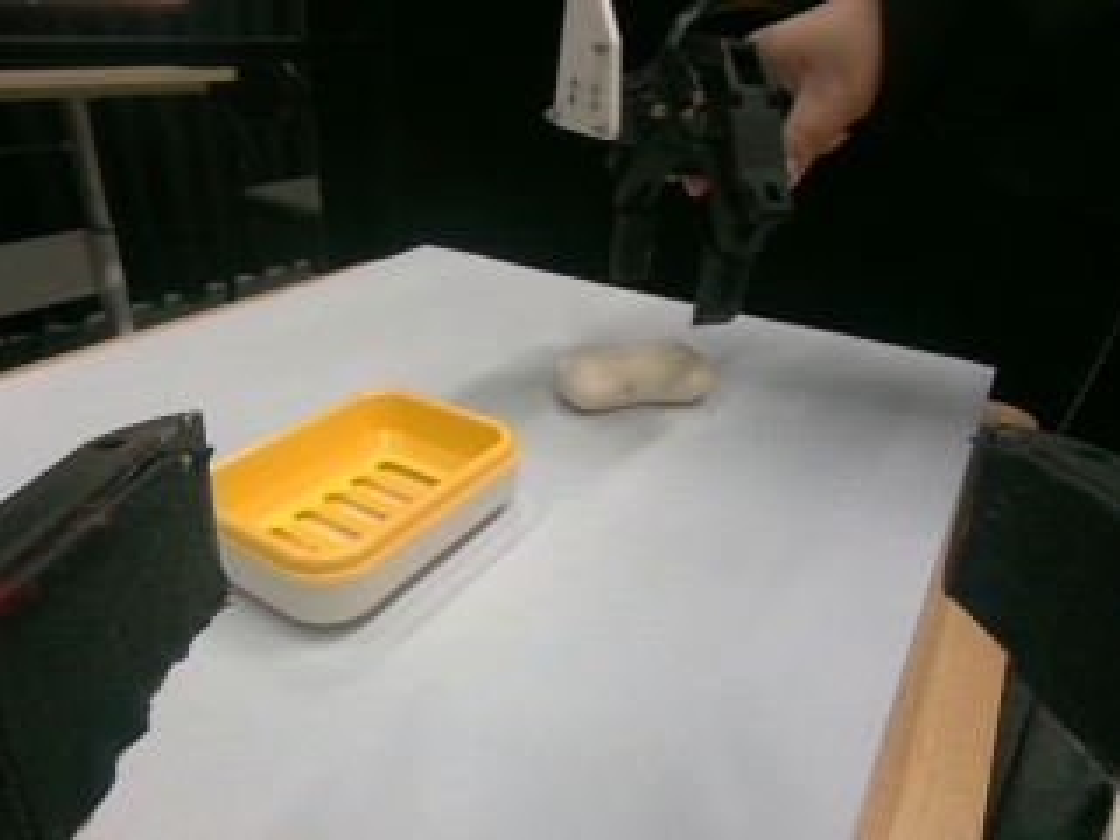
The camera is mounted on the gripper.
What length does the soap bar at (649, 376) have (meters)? 0.094
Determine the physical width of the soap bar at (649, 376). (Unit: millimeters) 33
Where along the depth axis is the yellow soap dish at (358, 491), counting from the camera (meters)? 0.347
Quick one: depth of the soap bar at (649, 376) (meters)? 0.443
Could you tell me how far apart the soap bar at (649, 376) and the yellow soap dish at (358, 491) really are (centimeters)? 18.7
